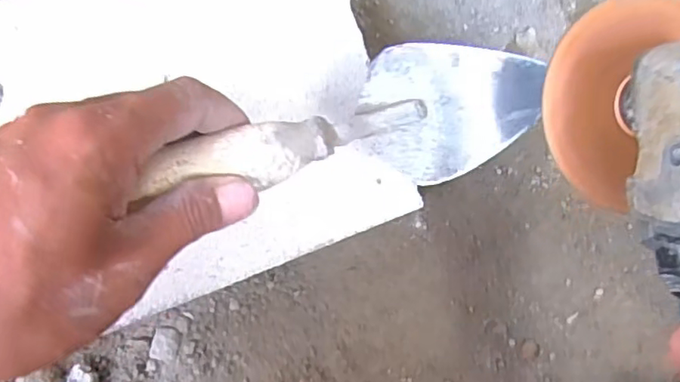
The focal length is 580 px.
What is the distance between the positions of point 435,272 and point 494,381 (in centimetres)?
9.2

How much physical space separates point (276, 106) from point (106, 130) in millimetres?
152

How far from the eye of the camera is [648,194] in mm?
230

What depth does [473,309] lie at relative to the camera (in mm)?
431

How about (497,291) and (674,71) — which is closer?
(674,71)

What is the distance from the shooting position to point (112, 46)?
337mm

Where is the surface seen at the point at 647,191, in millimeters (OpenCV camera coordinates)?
(122, 0, 231)

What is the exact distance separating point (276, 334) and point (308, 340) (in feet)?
0.077

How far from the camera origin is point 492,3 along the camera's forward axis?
1.448 feet

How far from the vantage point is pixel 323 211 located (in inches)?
13.51

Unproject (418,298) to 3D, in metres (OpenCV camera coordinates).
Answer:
(0.057, 0.078, 0.425)

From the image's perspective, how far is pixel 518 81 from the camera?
0.295 meters

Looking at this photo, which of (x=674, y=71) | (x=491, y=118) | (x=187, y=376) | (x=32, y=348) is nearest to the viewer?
(x=32, y=348)

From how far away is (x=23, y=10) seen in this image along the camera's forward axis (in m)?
0.330

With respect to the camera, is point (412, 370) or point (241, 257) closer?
point (241, 257)

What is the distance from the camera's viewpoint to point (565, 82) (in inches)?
10.37

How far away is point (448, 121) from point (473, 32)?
0.560 feet

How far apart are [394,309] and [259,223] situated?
0.457 feet

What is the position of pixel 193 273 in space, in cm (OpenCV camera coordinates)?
(-8.3, 4.7, 33.1)

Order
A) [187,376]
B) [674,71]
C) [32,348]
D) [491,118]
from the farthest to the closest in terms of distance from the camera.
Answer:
1. [187,376]
2. [491,118]
3. [674,71]
4. [32,348]

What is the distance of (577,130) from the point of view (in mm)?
267

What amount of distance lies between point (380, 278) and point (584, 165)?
190mm
